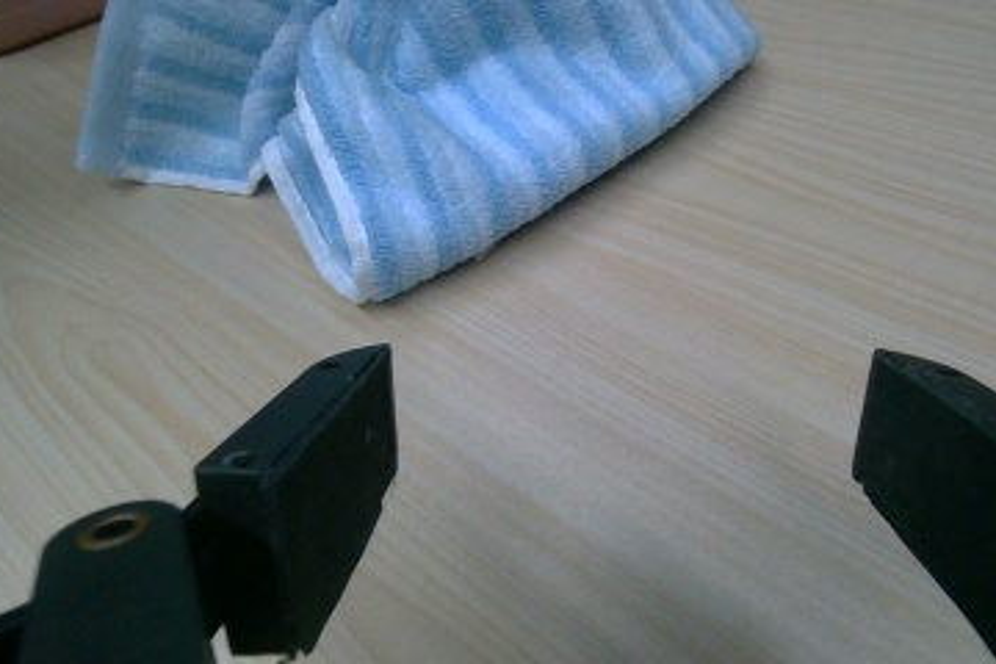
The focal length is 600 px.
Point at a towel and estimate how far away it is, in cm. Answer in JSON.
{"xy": [427, 114], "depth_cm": 19.0}
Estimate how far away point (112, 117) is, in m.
0.21
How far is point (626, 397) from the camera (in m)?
0.16
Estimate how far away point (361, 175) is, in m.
0.17
